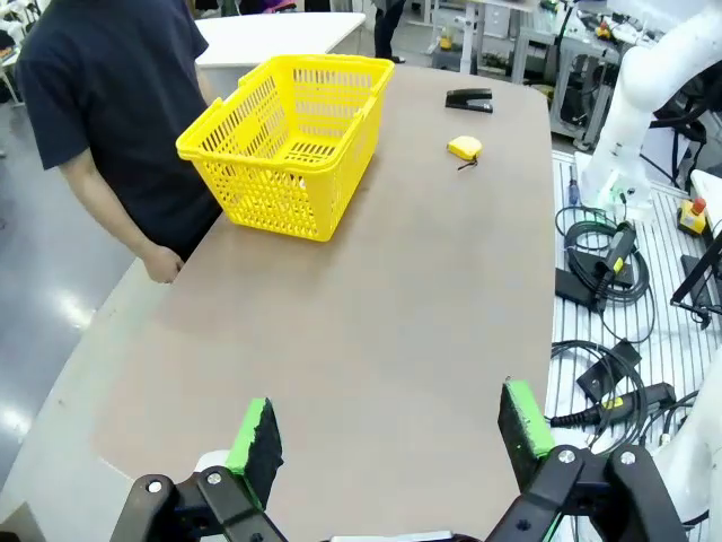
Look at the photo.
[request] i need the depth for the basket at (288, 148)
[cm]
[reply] 82.8 cm
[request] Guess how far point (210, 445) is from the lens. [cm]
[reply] 47.3 cm
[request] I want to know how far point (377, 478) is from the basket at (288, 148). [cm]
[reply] 66.0 cm
